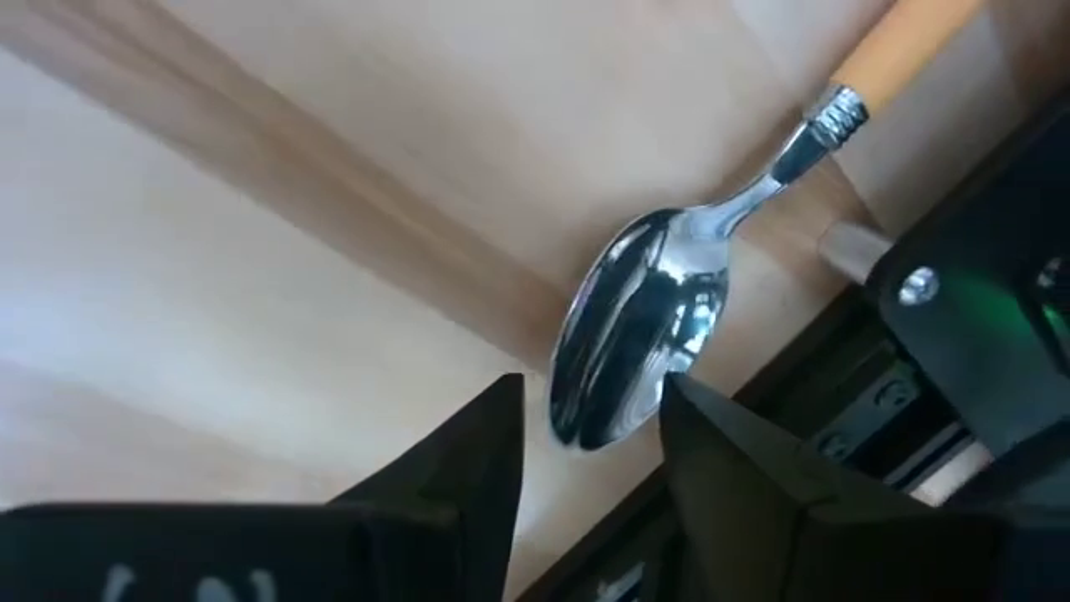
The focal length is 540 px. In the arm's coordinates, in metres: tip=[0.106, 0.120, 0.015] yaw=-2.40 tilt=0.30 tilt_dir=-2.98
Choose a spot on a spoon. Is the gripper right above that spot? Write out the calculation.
Spoon: at (644, 335)
Spot straight below the gripper: (574, 356)
Error right in the image ≈ 0.016 m
Error up in the image ≈ 0.003 m
Image right, in the arm's axes = (cos(yaw), sin(yaw)) = (cos(-2.40), sin(-2.40)) = (-0.737, -0.675)
Image up, in the arm's axes = (-sin(yaw), cos(yaw)) = (0.675, -0.737)
Move = error right × image right + error up × image up = 0.016 × (-0.737, -0.675) + 0.003 × (0.675, -0.737) = (-0.010, -0.013) m
New position = tip + move = (0.106, 0.120) + (-0.010, -0.013) = (0.096, 0.107) m
Length of the move = √((-0.010)² + (-0.013)²) = 0.016 m
Lined up (within 0.02 m)? 0.016 < 0.02, so yes
